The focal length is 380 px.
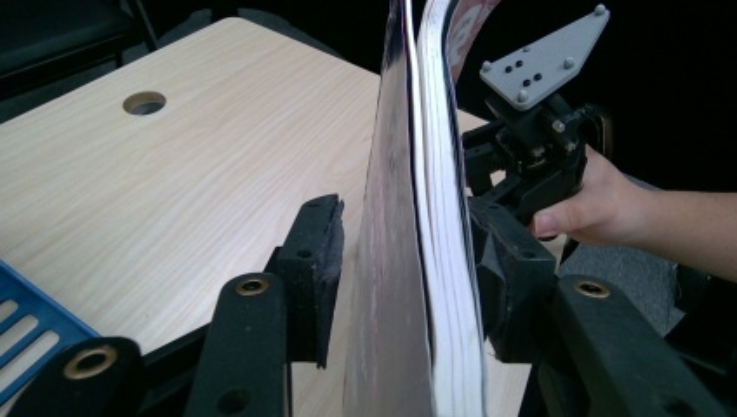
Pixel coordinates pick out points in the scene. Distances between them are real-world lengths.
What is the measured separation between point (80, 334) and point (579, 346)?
0.354 metres

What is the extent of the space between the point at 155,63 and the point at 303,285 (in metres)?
0.575

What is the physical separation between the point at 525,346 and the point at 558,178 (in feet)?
0.660

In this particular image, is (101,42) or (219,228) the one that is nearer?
(219,228)

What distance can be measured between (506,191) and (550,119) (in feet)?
0.179

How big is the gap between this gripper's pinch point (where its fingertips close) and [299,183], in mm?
317

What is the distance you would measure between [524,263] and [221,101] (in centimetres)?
49.3

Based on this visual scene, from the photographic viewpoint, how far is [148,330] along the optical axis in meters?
0.300

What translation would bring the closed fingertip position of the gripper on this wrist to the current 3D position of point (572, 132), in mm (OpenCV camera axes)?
(115, -54, 116)

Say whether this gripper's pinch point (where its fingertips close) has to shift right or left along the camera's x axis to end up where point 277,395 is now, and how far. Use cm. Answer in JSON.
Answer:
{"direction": "left", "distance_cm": 2.1}

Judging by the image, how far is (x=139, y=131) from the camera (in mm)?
439

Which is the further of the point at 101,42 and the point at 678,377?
the point at 101,42

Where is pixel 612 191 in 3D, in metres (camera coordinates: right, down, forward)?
(0.175, -0.012, 0.269)

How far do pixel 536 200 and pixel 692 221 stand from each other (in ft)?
0.472

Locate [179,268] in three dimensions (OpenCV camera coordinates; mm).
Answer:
(-169, 54, 337)

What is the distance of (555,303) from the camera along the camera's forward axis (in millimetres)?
71

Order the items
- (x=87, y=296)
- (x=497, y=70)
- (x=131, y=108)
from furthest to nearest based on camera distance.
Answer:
1. (x=131, y=108)
2. (x=87, y=296)
3. (x=497, y=70)

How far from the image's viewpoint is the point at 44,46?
0.879 m

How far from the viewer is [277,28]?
68.25 inches

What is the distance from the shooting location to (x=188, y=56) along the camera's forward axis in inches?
21.39

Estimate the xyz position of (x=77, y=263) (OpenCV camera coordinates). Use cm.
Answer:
(-25.6, 4.8, 32.9)

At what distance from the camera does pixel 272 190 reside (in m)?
0.406

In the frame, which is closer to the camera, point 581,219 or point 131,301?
point 581,219

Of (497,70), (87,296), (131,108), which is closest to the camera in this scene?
(497,70)

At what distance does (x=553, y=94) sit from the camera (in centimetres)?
22.9

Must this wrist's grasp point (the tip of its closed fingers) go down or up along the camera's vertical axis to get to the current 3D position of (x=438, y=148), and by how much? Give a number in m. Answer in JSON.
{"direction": "up", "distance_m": 0.019}

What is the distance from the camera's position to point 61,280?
0.318 meters
